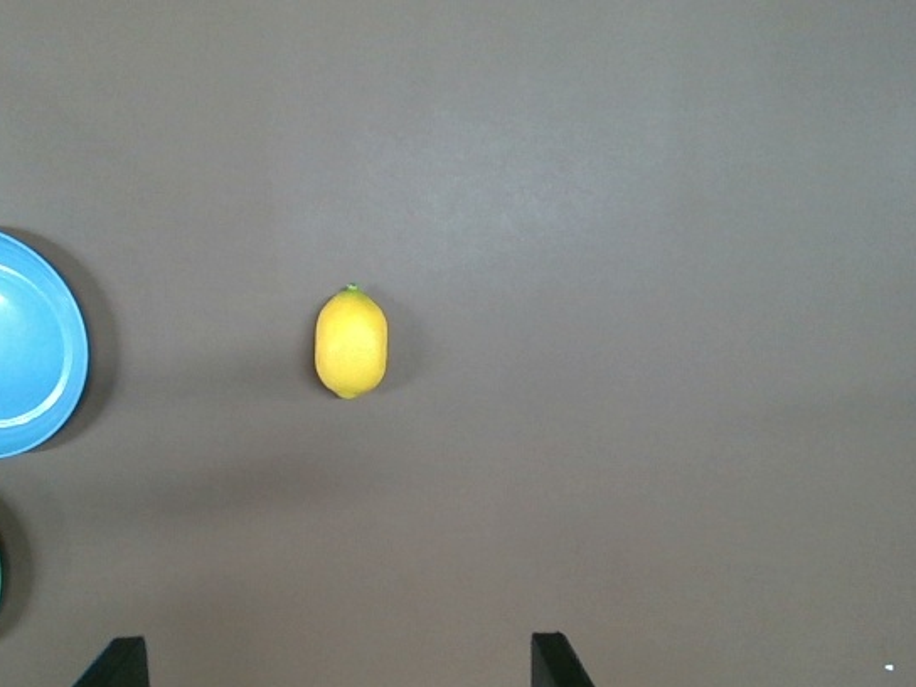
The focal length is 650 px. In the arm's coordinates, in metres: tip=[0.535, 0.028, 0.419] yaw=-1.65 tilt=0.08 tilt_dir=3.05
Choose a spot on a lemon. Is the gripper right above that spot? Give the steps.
Lemon: pixel (352, 327)
Spot straight below the gripper: (367, 388)
Gap right in the image ≈ -0.011 m
Gap up in the image ≈ 0.051 m
Image right, in the arm's axes = (cos(yaw), sin(yaw)) = (cos(-1.65), sin(-1.65)) = (-0.079, -0.997)
Image up, in the arm's axes = (-sin(yaw), cos(yaw)) = (0.997, -0.079)
Move = gap right × image right + gap up × image up = -0.011 × (-0.079, -0.997) + 0.051 × (0.997, -0.079) = (0.052, 0.007) m
New position = tip + move = (0.535, 0.028) + (0.052, 0.007) = (0.587, 0.035) m
Distance to move = √(0.052² + 0.007²) = 0.052 m
Lined up (within 0.02 m)? 0.052 ≥ 0.02, so no
